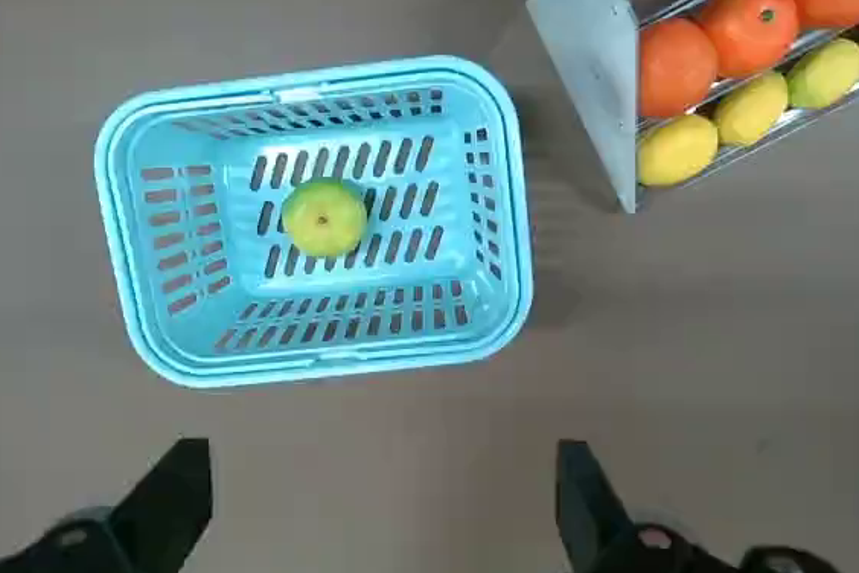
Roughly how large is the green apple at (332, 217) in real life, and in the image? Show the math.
Real span ~ 8.0 cm
Endpoints: (282, 217), (366, 217)
Span in pixels = 366 - 282 = 84 px
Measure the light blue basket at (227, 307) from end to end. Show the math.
Real span ~ 31.9 cm
Endpoints: (110, 247), (524, 201)
Span in pixels = sqrt((524 - 110)**2 + (247 - 201)**2) = 417 px
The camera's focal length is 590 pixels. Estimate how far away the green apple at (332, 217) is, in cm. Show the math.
Distance from the camera = focal length * real span / span in pixels = 590 * 8.0 / 84 = 56.2 cm
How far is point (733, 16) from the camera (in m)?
0.443
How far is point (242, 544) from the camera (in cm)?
69.2
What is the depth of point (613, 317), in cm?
63.9
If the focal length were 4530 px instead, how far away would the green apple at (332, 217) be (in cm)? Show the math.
Distance from the camera = focal length * real span / span in pixels = 4530 * 8.0 / 84 = 431.4 cm
